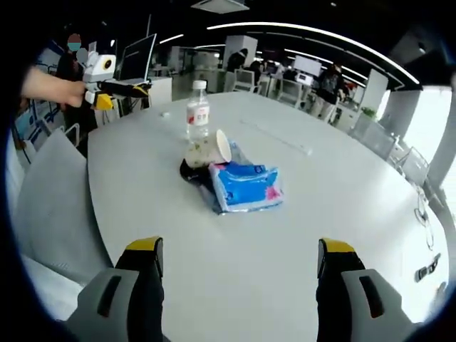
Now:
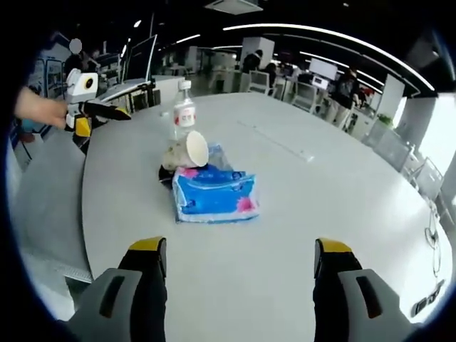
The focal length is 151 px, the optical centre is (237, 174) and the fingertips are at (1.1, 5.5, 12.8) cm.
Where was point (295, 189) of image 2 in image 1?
[304, 178]
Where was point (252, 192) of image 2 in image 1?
[276, 182]
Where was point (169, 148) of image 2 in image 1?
[195, 146]
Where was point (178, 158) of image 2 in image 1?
[206, 155]
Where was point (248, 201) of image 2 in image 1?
[273, 190]
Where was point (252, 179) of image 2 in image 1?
[276, 171]
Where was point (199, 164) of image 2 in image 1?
[227, 159]
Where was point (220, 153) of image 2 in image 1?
[237, 150]
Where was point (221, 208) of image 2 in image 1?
[254, 197]
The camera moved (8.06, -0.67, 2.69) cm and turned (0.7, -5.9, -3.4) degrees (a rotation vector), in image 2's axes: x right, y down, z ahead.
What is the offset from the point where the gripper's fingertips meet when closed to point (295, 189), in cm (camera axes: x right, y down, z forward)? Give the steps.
Match in image 1: (304, 178)
Lens distortion: too large to triangulate
Estimated depth ≈ 32.2 cm
Right of the camera ≈ 13.0 cm
Down from the camera ≈ 3.4 cm
From the fingertips = (right, down, depth) − fingertips = (13.0, 3.4, 32.2) − (1.1, 5.5, 12.8) = (11.9, -2.1, 19.4) cm
Would the fingertips close on that exact spot? no
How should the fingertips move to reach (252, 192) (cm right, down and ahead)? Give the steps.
Match in image 1: (276, 182)
Lens distortion: small
Corrected for the turn = (276, 182) rotated by (-0.7, 5.9, 3.4) degrees = (293, 187)
Disparity in x = 293 − 252 = 41 px
Pixels from centre = 293 − 237 = 56 px
Depth = (focal length × move right − pixels from centre × move ahead) ÷ disparity = (151 × 8.06 − 56 × 2.69) ÷ 41 = (1217.06 − 150.64) ÷ 41 = 1066.42 ÷ 41 = 26.0 cm
Right of the camera = (x − centre x) × depth ÷ focal length = (252 − 237) × 26.0 ÷ 151 = 2.6 cm
Down from the camera = (y − centre y) × depth ÷ focal length = (192 − 174) × 26.0 ÷ 151 = 3.1 cm
From the fingertips = (right, down, depth) − fingertips = (2.6, 3.1, 26.0) − (1.1, 5.5, 12.8) = (1.5, -2.4, 13.2) cm
Would the fingertips close on that exact spot? no
